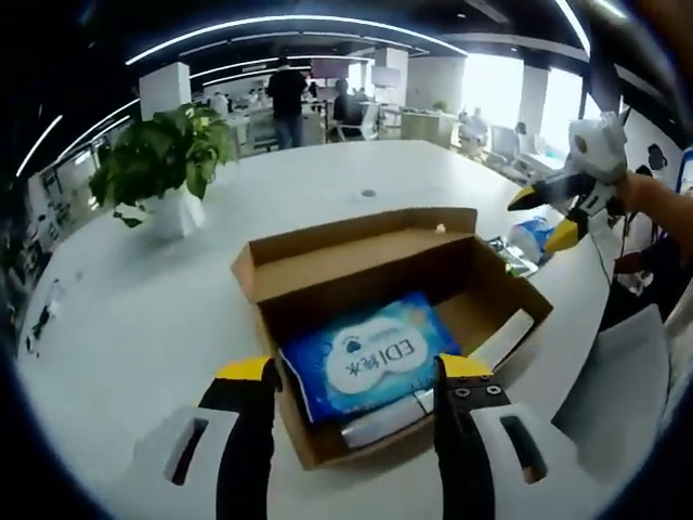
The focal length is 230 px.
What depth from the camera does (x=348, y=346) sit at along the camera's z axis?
22.7 cm

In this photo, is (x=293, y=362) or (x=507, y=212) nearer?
(x=293, y=362)

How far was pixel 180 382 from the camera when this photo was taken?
7.51 inches

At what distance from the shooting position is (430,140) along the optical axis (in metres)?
3.677

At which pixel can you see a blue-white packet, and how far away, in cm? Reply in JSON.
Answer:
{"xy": [532, 237], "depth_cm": 37.7}

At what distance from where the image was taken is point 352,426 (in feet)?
0.539

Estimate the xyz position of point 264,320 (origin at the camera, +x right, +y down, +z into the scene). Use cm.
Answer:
(-8.4, 5.9, 19.7)

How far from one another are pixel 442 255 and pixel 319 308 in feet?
0.537

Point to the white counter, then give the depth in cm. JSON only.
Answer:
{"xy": [164, 314], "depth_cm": 26.3}

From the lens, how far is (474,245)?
289 millimetres

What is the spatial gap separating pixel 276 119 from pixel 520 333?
9.623ft

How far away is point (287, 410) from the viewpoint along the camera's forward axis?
12.9cm

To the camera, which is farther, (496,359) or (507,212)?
(507,212)

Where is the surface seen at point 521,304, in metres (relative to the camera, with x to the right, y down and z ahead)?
(0.212, 0.060, 0.230)

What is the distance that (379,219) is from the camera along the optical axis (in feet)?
1.311

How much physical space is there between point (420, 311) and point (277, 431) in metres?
0.211

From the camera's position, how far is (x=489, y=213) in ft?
1.716

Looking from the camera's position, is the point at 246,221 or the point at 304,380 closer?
the point at 304,380

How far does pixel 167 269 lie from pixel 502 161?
291.8cm
